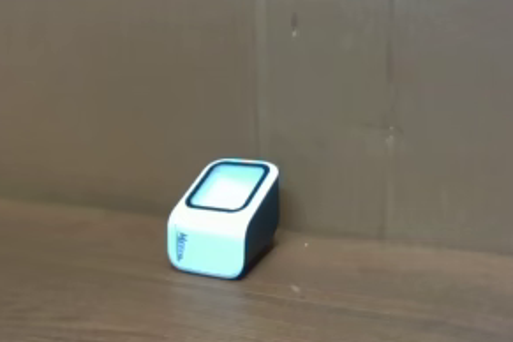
Tell me if the scanner near (224, 219) would slide into a 20cm opening without touching the sides. Yes or no?
Answer: yes
Say the depth of the scanner near (224, 219). Reply in plain English.
Answer: The camera is 56.3cm from the scanner near (224, 219).
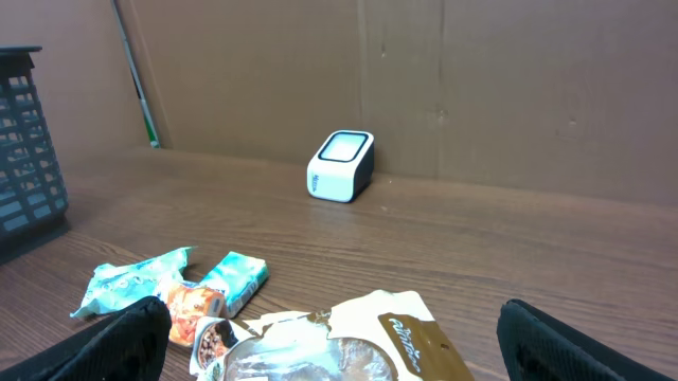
Say the depth of the scanner near (341, 165). Reply in plain English.
Answer: The camera is 56.3cm from the scanner near (341, 165).
